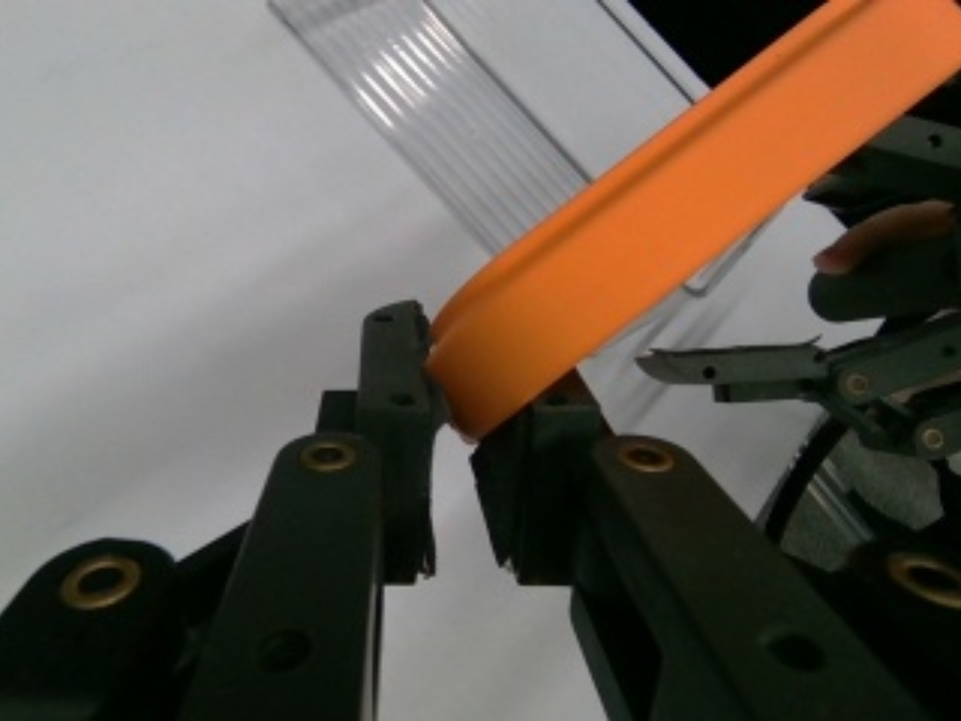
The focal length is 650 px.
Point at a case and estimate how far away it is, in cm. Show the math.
Pixel: (701, 193)
Endpoints: (651, 140), (732, 244)
Size in pixels = √((732 - 651)² + (244 - 140)²) = 132 px
Actual size ≈ 1.8 cm
Depth = focal length × actual size / size in pixels = 650 × 1.8 / 132 = 8.9 cm
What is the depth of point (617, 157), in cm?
38.8
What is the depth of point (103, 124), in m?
0.280
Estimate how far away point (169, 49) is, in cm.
30.6
